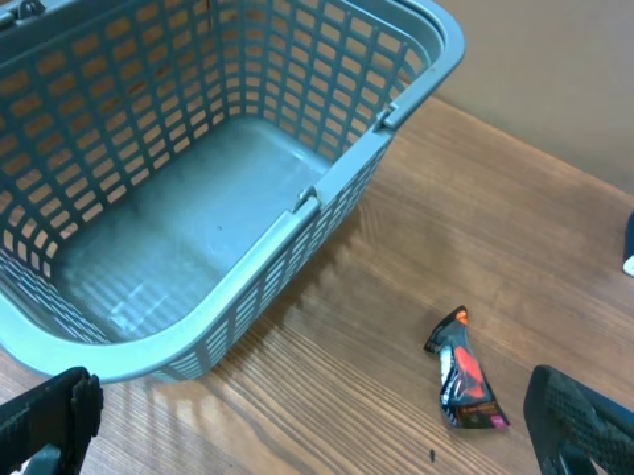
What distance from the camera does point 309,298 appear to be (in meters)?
0.541

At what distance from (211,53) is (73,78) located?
0.183 m

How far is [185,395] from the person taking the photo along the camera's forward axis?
46.4 centimetres

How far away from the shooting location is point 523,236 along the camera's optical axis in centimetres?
63.6

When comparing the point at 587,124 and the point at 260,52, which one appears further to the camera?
the point at 587,124

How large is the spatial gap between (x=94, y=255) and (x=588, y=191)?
0.741 m

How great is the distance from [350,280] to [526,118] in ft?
1.441

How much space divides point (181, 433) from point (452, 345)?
0.316 meters

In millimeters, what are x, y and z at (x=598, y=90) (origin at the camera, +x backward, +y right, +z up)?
(-639, 422, 220)

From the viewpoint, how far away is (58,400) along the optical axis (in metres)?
0.081

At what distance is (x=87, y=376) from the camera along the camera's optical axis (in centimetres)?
9.2

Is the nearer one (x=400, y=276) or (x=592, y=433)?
(x=592, y=433)

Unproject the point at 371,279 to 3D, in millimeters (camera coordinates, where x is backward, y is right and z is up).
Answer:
(-566, 72, -55)

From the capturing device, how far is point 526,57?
25.90 inches

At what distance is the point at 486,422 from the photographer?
47.5 centimetres

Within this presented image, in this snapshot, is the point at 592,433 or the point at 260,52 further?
the point at 260,52

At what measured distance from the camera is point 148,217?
0.537 meters
